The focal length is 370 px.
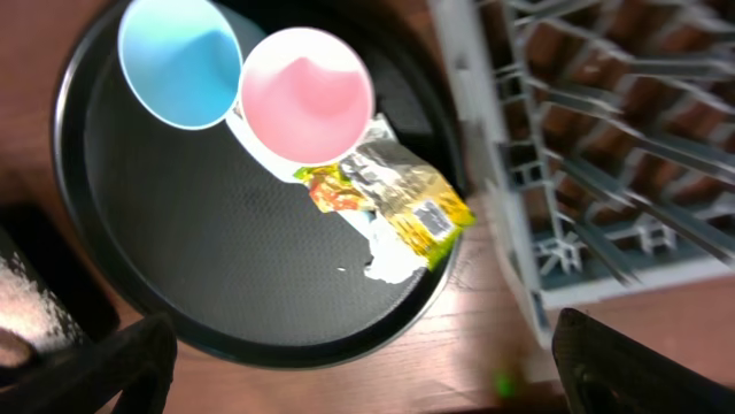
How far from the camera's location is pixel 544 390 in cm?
37.3

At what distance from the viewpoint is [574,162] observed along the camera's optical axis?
10.19 inches

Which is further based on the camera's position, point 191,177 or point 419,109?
point 191,177

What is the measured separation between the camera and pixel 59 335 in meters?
0.433

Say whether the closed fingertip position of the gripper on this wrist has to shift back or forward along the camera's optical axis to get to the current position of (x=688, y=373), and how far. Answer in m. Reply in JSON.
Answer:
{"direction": "back", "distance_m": 0.031}

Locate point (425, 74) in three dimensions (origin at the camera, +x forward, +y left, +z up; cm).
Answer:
(26.8, -4.4, 9.4)

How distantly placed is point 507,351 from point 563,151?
200 mm

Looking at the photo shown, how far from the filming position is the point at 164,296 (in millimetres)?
389

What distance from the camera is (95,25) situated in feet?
0.920

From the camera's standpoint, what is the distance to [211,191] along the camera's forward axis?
1.103ft

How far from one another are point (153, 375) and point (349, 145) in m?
0.160

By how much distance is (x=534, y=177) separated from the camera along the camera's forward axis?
0.929 feet

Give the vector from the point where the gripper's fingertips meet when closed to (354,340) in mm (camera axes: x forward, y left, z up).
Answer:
(275, 9, -100)

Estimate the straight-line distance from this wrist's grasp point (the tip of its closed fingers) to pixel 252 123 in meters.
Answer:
0.162

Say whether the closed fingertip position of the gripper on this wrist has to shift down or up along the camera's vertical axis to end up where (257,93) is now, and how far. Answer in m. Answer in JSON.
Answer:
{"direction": "up", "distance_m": 0.102}

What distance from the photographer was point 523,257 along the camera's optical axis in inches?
8.43

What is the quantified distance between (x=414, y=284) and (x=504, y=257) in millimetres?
89

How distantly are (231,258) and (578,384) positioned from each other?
328 mm

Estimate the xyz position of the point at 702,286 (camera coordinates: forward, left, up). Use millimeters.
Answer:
(310, -284, -69)

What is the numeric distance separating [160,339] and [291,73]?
0.221 metres

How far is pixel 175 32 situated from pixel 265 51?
0.082 meters

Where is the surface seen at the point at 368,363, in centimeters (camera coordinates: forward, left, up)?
(39.3, -0.4, -16.8)

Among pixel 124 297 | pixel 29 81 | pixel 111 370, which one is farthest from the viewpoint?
pixel 124 297

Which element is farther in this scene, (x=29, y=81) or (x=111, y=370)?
(x=29, y=81)

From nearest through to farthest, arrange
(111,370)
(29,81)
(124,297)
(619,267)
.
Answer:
(111,370)
(619,267)
(29,81)
(124,297)

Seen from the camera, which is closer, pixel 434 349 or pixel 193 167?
pixel 193 167

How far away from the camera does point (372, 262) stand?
335mm
